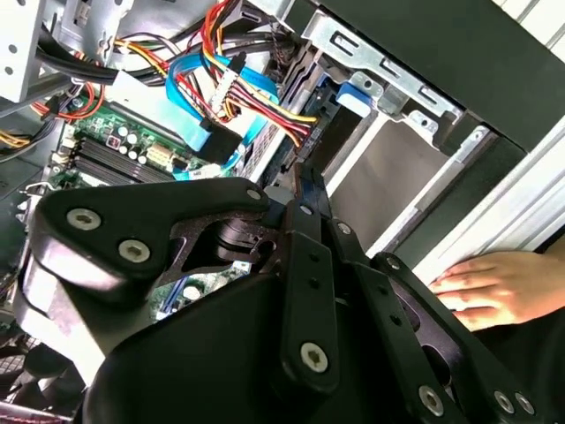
I'm trying to figure out if the surface at 176,267 or the surface at 249,358 is closer to the camera. Which?
A. the surface at 249,358 B. the surface at 176,267
A. the surface at 249,358
what's the real distance the surface at 259,302 to the surface at 423,18
A. 384 mm B. 223 mm C. 130 mm
C. 130 mm
camera to the surface at 259,302 distance pls
A. 21 mm B. 81 mm C. 42 mm D. 11 mm
B. 81 mm
How far from the camera would you say the surface at 423,18 is?
A. 139 mm B. 45 mm C. 79 mm
A. 139 mm
